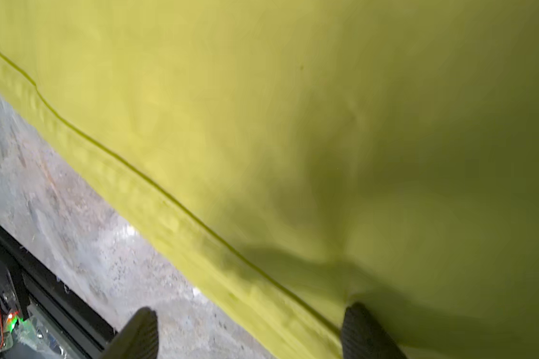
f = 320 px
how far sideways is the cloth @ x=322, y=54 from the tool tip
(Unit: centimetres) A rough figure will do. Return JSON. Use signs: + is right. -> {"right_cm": 2}
